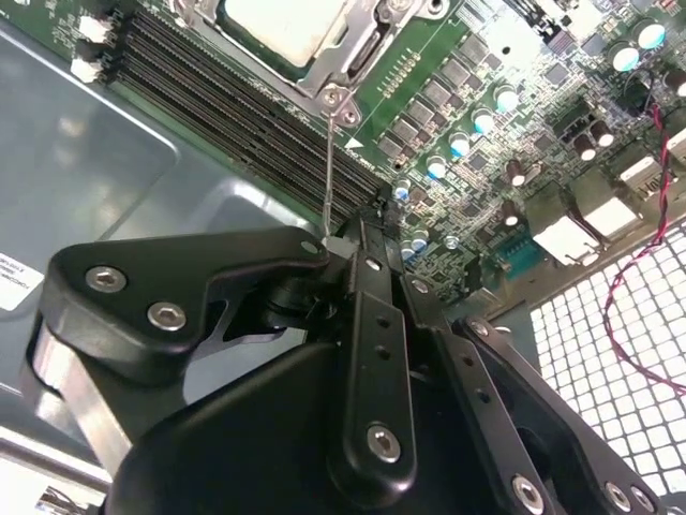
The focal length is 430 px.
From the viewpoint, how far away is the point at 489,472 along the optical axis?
0.065 metres

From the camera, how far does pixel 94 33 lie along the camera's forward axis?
0.560ft

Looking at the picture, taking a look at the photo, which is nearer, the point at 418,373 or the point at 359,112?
the point at 418,373

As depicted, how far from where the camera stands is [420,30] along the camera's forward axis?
0.164 m

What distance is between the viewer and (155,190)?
0.624 ft

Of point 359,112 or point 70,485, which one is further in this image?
point 359,112

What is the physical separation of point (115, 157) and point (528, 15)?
0.177 metres

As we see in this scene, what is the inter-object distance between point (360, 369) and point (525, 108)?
0.489 ft

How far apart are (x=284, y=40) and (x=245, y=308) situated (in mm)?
117

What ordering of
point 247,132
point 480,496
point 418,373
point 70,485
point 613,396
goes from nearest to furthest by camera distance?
1. point 480,496
2. point 418,373
3. point 70,485
4. point 613,396
5. point 247,132

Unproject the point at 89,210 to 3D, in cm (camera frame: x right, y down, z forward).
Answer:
(-9.9, -1.8, 16.6)

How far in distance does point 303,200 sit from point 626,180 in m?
0.146

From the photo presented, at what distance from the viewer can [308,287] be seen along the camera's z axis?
10.8 cm

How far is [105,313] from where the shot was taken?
64 mm

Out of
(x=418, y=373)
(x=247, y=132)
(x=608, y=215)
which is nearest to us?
(x=418, y=373)

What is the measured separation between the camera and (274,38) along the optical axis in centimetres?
16.8

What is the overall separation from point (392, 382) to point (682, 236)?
0.467ft

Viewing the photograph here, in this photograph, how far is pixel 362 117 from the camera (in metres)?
0.192

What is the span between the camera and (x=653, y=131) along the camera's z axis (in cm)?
16.9

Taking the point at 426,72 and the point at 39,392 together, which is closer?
the point at 39,392

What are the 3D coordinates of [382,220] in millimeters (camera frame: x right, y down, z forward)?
(15, -13, 154)

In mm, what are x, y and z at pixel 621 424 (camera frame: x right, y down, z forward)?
(91, 55, 136)

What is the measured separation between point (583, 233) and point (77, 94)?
0.233m
